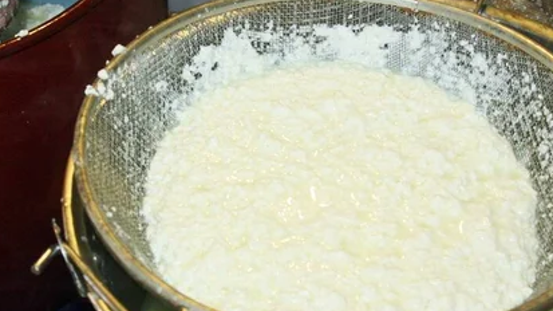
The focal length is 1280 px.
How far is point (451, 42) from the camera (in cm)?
74.2
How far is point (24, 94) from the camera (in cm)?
70.1
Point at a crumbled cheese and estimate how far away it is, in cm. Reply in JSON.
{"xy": [340, 205], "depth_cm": 66.3}
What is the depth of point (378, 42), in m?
0.756
